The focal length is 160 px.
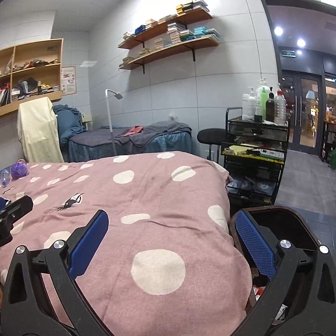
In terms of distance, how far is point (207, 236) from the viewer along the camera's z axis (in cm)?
22.1

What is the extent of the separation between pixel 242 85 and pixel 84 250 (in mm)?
1378

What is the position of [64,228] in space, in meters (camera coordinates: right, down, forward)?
(-0.220, 0.127, 0.269)

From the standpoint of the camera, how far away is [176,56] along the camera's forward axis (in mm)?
1322

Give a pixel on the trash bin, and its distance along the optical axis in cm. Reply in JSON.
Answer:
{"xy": [299, 225], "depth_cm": 28.3}

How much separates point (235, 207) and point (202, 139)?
614 mm

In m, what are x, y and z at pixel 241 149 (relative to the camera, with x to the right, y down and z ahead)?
(0.355, -0.088, 0.710)

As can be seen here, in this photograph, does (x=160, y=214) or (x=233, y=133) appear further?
(x=233, y=133)

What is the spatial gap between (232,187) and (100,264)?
806mm

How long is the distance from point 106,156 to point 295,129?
434.0 cm

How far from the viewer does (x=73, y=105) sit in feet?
8.186

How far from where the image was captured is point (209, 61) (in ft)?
3.768

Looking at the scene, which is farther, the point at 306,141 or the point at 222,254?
the point at 306,141

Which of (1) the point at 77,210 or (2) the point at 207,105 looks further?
(2) the point at 207,105

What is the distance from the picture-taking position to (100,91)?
237.8cm

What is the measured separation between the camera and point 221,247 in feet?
0.651

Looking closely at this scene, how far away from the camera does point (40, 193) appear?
465 millimetres

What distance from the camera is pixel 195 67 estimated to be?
4.104 feet
